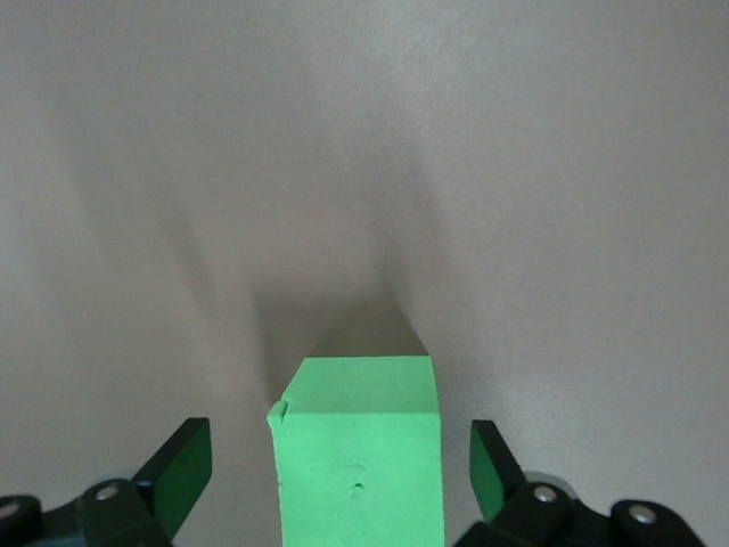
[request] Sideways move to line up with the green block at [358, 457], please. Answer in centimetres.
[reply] right 0.7 cm
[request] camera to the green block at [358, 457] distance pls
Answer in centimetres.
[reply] about 15.8 cm
